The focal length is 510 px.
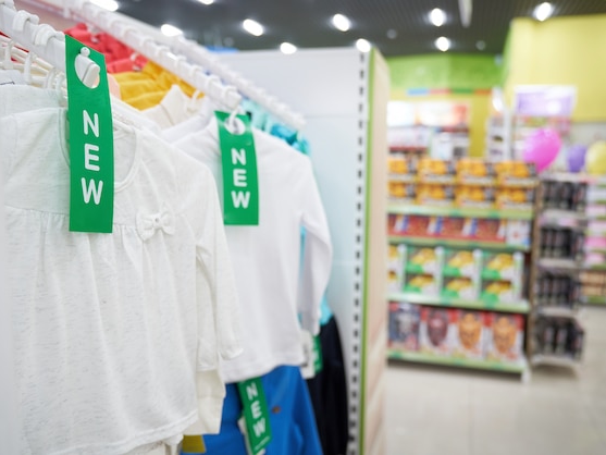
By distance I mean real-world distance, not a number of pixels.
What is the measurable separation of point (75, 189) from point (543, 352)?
435cm

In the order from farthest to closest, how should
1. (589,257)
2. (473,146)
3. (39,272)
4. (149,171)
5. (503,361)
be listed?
1. (473,146)
2. (589,257)
3. (503,361)
4. (149,171)
5. (39,272)

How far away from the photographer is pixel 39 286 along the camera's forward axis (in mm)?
682

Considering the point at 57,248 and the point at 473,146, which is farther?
the point at 473,146

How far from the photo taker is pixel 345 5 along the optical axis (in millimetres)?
8260

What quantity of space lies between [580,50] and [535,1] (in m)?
1.30

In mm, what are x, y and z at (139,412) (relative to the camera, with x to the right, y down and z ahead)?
(-268, 302, 828)

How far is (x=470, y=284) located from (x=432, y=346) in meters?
0.61

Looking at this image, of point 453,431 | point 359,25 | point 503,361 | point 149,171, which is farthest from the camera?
point 359,25

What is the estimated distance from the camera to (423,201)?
430cm

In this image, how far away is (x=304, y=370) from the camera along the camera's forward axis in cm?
155

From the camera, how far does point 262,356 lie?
1253mm

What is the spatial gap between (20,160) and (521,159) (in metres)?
5.10

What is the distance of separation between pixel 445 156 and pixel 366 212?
5947 millimetres

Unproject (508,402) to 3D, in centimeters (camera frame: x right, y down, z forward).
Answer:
(149, 127, 367)

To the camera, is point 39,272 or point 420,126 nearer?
point 39,272

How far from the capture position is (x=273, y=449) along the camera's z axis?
4.44 feet

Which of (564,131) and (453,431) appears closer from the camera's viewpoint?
(453,431)

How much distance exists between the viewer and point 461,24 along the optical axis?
9244 millimetres

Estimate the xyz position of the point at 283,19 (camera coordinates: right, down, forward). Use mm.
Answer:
(-350, -3728, 9038)

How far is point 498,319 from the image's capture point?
411 centimetres

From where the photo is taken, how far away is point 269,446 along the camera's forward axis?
135 centimetres

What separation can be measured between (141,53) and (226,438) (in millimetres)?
956
